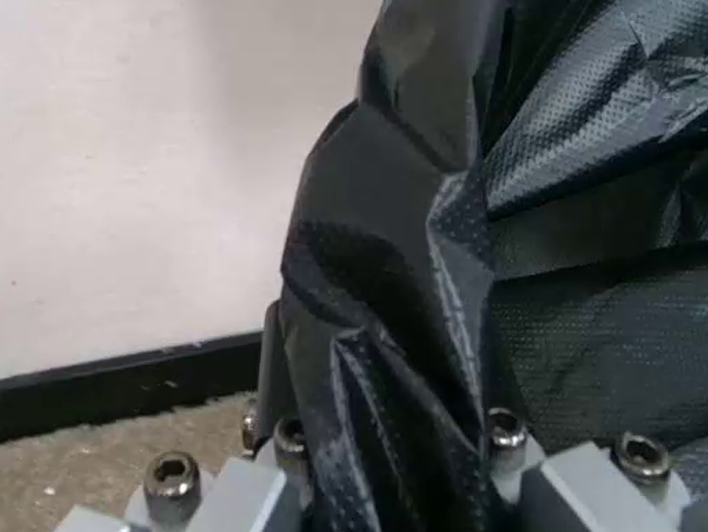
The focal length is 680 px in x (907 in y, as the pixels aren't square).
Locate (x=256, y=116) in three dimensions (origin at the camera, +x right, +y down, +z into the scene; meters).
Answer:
(-0.076, -0.086, 0.515)

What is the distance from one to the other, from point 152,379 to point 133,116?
0.661ft

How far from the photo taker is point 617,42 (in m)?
0.15

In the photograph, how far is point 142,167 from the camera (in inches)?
19.94

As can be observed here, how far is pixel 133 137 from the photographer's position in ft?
1.61

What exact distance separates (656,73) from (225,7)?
364 millimetres

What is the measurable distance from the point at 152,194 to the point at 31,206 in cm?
9.0

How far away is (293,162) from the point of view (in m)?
0.54

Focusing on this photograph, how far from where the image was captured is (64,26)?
436 millimetres

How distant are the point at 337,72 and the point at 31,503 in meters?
0.37

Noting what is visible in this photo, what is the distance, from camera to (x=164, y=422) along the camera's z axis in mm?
619

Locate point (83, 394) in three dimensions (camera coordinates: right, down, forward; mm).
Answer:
(-241, 86, 588)

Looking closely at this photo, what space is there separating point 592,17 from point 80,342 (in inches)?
20.15

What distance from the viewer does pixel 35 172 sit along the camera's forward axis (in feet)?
1.57

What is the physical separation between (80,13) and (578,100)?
0.38m

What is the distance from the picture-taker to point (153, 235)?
539mm

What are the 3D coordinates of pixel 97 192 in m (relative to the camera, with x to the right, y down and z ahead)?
(-0.197, -0.042, 0.503)

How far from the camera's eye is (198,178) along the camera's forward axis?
526 mm
